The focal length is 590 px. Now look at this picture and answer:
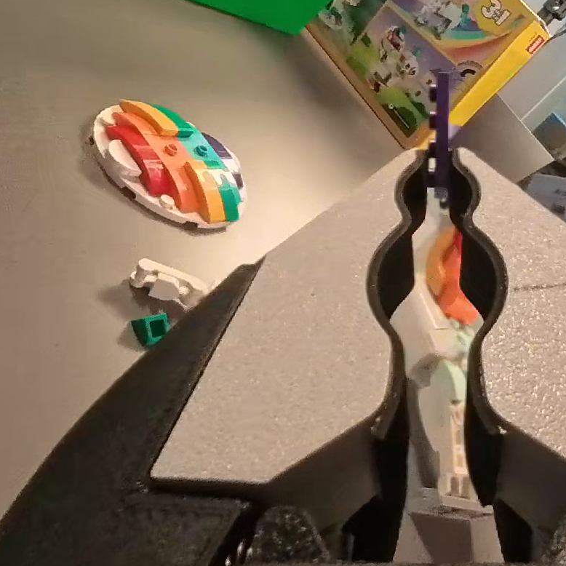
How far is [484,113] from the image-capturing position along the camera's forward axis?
0.603 metres

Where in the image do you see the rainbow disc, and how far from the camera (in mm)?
(169, 163), 234 mm

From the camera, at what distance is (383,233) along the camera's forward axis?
4.00 inches

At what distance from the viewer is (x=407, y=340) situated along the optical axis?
0.232 m

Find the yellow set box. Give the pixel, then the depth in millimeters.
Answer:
(422, 23), 424 millimeters

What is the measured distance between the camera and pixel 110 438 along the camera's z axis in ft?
0.263

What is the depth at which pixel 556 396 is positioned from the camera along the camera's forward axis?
70mm

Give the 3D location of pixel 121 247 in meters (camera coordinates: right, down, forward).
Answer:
(-0.046, -0.013, 0.208)

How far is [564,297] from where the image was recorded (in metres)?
0.081

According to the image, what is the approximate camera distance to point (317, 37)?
0.489 metres

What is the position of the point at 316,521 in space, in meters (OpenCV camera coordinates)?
(0.006, 0.027, 0.075)

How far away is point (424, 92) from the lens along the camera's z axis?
0.431m

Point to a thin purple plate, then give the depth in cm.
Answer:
(443,117), 13.0 cm
